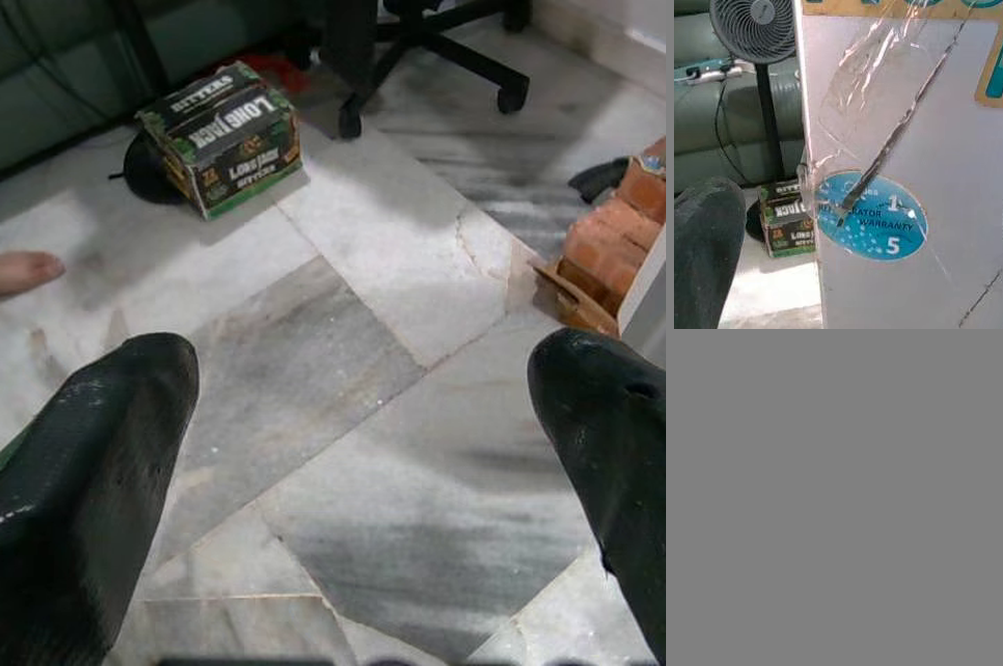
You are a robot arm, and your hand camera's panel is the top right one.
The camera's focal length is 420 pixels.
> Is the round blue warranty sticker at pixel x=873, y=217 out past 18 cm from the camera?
Yes
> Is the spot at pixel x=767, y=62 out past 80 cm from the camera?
Yes
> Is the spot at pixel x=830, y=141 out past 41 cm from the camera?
No
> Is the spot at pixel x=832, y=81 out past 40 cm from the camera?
No
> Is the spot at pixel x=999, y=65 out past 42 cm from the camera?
No
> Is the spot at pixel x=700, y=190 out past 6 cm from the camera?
Yes
